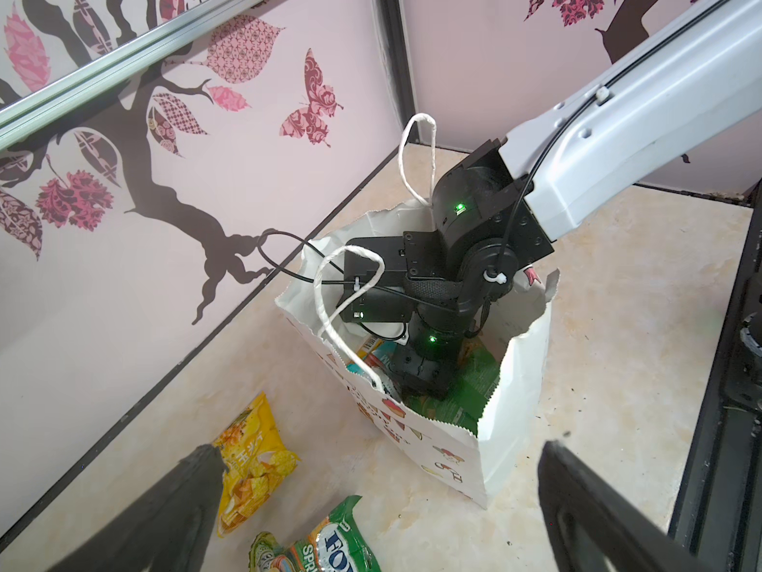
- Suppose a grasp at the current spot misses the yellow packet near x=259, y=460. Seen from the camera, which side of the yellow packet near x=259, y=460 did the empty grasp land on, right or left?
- Right
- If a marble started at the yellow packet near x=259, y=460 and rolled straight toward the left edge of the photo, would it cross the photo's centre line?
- No
